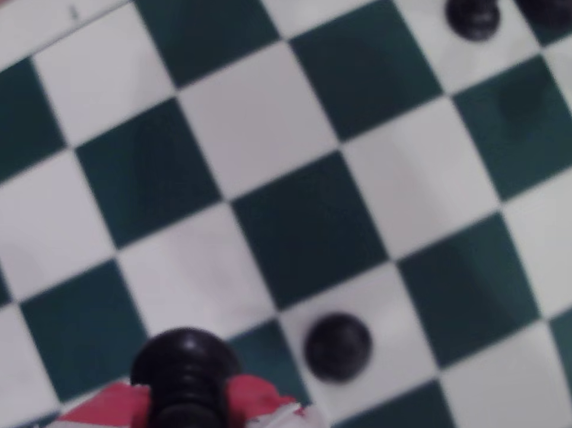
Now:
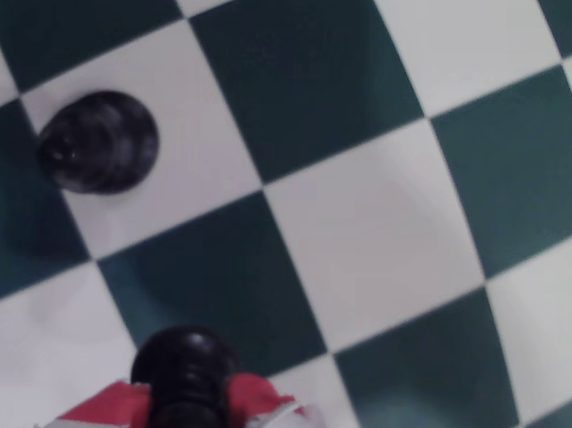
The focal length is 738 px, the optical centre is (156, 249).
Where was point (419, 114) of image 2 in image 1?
[540, 318]
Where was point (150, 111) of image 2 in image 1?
[369, 326]
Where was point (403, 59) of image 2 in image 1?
[531, 281]
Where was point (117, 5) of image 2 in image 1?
[346, 250]
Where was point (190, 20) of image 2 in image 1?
[395, 262]
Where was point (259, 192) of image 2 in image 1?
[438, 379]
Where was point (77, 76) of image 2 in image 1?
[319, 302]
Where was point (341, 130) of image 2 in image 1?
[490, 334]
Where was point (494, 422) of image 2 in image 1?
out of view
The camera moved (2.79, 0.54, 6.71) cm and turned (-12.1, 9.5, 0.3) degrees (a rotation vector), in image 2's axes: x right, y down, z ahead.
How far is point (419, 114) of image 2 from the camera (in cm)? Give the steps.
Same point in image 1: (540, 318)
Lens distortion: too large to triangulate
Depth ≈ 13.7 cm
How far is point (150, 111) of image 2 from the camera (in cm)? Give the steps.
Same point in image 1: (369, 326)
Lens distortion: too large to triangulate
Depth ≈ 14.2 cm
